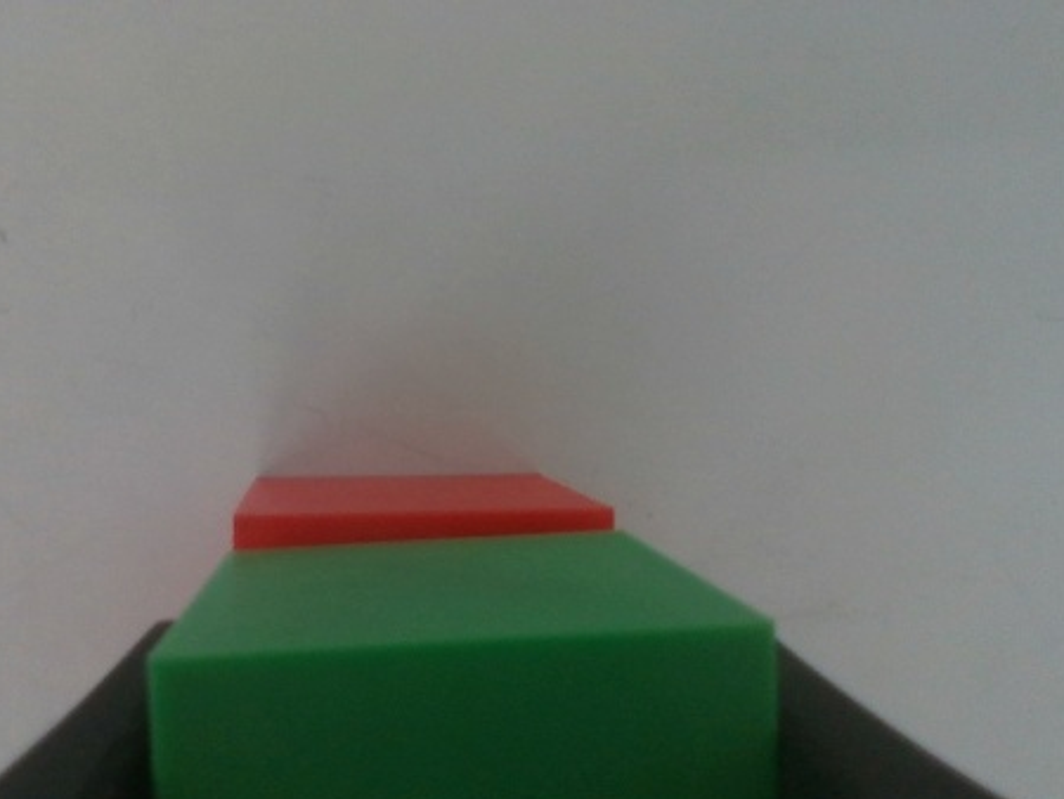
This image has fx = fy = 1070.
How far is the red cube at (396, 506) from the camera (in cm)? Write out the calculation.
Actual size ≈ 5.6 cm
Edges: (235, 515), (582, 496)
Size in pixels = √((582 - 235)² + (515 - 496)²) = 348 px
Depth = focal length × actual size / size in pixels = 1070 × 5.6 / 348 = 17.2 cm
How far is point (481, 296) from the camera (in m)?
0.187
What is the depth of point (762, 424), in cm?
19.2
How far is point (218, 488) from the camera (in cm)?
18.5
